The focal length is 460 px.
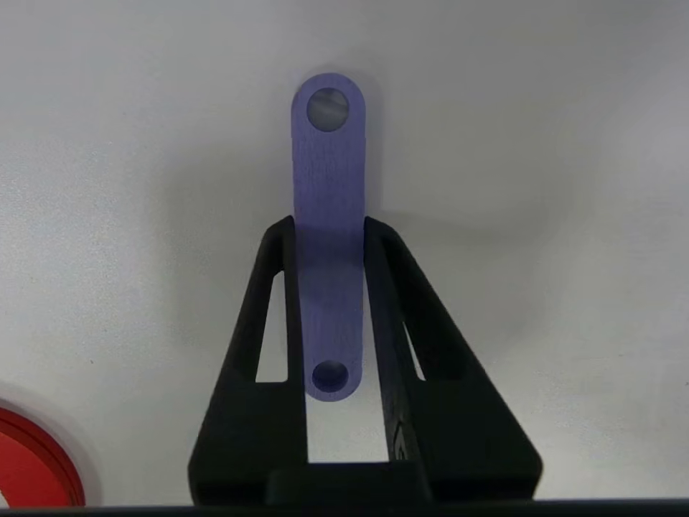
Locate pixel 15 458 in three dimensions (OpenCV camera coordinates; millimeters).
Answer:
(-98, 59, 127)

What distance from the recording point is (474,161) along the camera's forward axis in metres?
0.118

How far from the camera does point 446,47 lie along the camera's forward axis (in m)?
0.110

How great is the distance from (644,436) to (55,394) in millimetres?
175

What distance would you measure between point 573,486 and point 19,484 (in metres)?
0.169

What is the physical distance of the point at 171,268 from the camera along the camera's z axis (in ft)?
0.395

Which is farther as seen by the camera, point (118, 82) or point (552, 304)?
point (552, 304)

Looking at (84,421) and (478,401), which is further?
(84,421)

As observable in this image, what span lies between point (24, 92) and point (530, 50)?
0.122 meters

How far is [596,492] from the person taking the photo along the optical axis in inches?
5.93

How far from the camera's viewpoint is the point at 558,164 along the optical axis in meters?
0.120

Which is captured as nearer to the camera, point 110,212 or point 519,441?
point 519,441

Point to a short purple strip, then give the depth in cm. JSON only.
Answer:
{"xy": [327, 179], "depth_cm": 10.7}

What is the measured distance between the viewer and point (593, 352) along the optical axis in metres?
0.136

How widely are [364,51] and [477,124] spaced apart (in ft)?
0.106

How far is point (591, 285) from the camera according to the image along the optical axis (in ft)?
0.425

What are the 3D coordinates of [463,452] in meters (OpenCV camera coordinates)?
(0.017, 0.028, 0.068)

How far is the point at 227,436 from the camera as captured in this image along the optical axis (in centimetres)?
6.9
